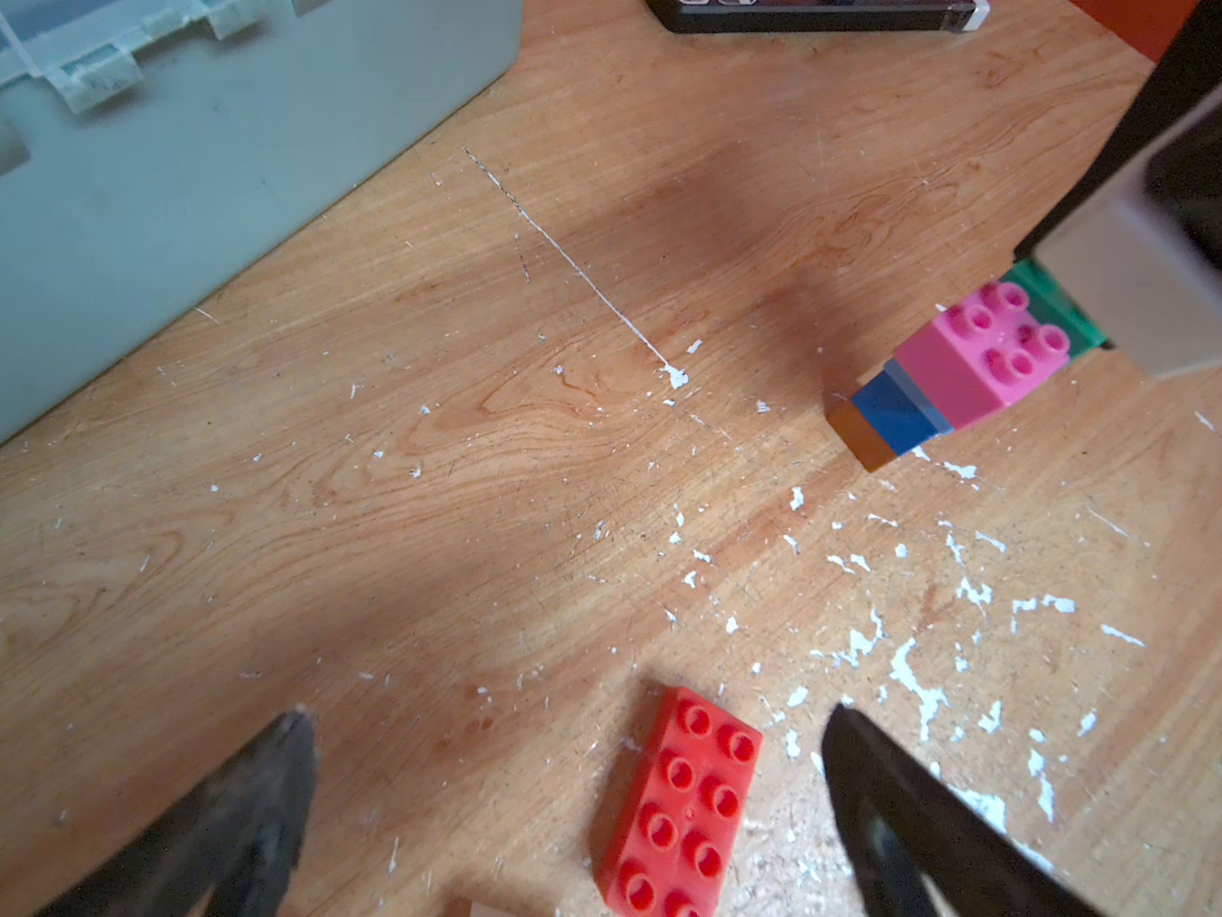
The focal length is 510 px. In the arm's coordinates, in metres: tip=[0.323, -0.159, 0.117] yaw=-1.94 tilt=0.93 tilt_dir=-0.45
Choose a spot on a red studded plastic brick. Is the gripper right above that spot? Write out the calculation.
Red studded plastic brick: pixel (669, 854)
Where the gripper would land: (533, 724)
Offset right in the picture ≈ 0.043 m
Offset up in the picture ≈ -0.034 m
Picture right, in the arm's axes = (cos(yaw), sin(yaw)) = (cos(-1.94), sin(-1.94)) = (-0.361, -0.933)
Picture up, in the arm's axes = (-sin(yaw), cos(yaw)) = (0.933, -0.361)
Move = offset right * picture right + offset up * picture up = 0.043 * (-0.361, -0.933) + (-0.034) * (0.933, -0.361) = (-0.047, -0.028) m
Goal = tip + move = (0.323, -0.159) + (-0.047, -0.028) = (0.276, -0.187) m
Distance to move = sqrt((-0.047)^2 + (-0.028)^2) = 0.055 m
Lined up (within 0.02 m)? 0.055 >= 0.02, so no
